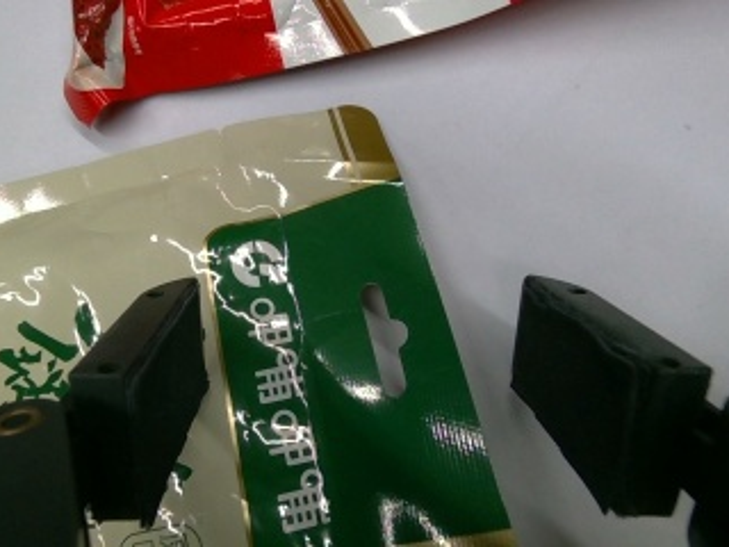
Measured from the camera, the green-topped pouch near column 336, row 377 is 100 mm away.
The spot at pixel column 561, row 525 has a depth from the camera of 100 mm.
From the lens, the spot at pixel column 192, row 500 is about 93 mm away.
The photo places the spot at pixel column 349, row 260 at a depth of 110 mm.
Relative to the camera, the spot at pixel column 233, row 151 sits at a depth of 126 mm.
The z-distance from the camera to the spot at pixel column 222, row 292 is 107 mm.
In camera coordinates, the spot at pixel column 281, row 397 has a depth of 100 mm.
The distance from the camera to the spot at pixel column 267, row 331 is 105 mm.
